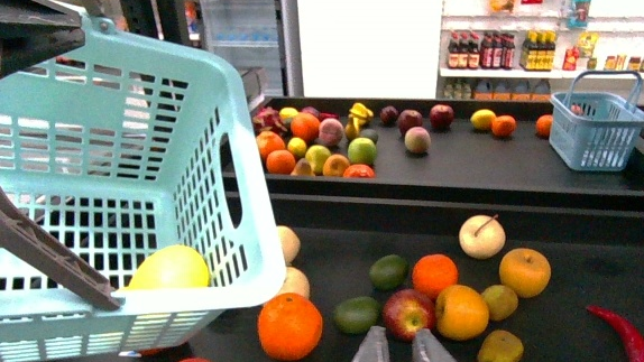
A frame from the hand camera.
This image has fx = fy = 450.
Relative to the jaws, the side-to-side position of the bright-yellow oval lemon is 18.9 centimeters to the left.
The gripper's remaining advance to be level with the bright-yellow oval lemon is 27.6 centimeters.
